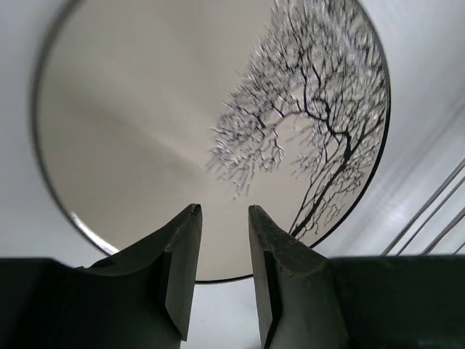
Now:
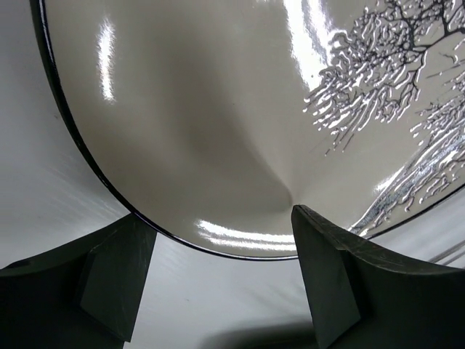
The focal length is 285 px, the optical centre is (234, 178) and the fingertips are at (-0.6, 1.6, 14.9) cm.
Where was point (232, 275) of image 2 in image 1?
[232, 297]
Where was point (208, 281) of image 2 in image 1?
[214, 304]
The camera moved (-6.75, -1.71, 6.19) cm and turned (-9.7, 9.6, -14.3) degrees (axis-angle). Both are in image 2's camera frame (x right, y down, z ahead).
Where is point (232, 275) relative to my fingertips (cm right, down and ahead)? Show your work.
Same point in image 1: (232, 297)
Lens distortion: small
Without the rotation = (232, 297) rotated by (9.7, -9.6, 14.3) degrees = (163, 236)
Disparity in x = 163 - 232 = -69 px
Pixels from centre = 163 - 234 = -71 px
Depth = (focal length * move right - pixels from centre * move ahead) / disparity = (285 * (-6.75) - (-71) * 6.19) / (-69) = (-1923.75 - (-439.49)) / (-69) = -1484.26 / (-69) = 21.5 cm
Right of the camera = (x - centre x) * depth / focal length = (232 - 234) * 21.5 / 285 = -0.2 cm
Down from the camera = (y - centre y) * depth / focal length = (275 - 178) * 21.5 / 285 = 7.3 cm
Offset = (right, down, depth) - fingertips = (-0.2, 7.3, 21.5) - (-0.6, 1.6, 14.9) = (0.4, 5.7, 6.6) cm
Between the fingers? no
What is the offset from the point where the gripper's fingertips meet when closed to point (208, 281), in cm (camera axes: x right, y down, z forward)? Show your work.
Same point in image 1: (214, 304)
Lens distortion: small
Without the rotation = (214, 304) rotated by (9.7, -9.6, 14.3) degrees = (144, 239)
Disparity in x = 144 - 208 = -64 px
Pixels from centre = 144 - 234 = -90 px
Depth = (focal length * move right - pixels from centre * move ahead) / disparity = (285 * (-6.75) - (-90) * 6.19) / (-64) = (-1923.75 - (-557.1)) / (-64) = -1366.65 / (-64) = 21.4 cm
Right of the camera = (x - centre x) * depth / focal length = (208 - 234) * 21.4 / 285 = -2.0 cm
Down from the camera = (y - centre y) * depth / focal length = (281 - 178) * 21.4 / 285 = 7.7 cm
Offset = (right, down, depth) - fingertips = (-2.0, 7.7, 21.4) - (-0.6, 1.6, 14.9) = (-1.4, 6.1, 6.5) cm
Between the fingers? no
